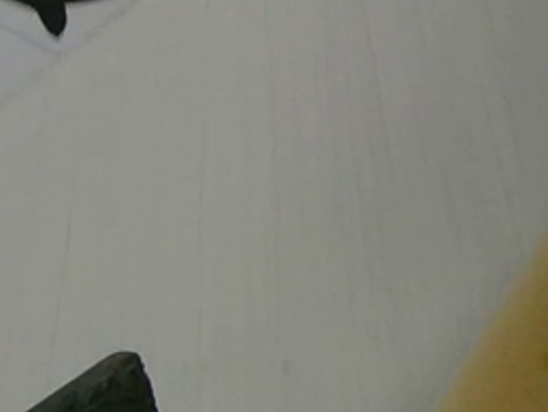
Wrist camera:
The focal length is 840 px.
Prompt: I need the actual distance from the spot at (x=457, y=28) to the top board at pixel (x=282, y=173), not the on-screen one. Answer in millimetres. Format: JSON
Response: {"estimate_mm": 53}

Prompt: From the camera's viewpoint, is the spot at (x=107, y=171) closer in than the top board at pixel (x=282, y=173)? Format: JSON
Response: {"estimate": false}

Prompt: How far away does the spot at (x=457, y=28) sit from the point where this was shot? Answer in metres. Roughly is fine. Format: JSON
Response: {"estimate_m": 0.17}

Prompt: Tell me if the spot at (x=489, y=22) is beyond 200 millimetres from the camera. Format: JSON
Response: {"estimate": false}

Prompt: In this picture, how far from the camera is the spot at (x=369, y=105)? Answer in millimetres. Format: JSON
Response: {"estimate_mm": 186}

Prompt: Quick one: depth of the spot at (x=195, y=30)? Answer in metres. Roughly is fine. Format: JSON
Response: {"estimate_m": 0.25}

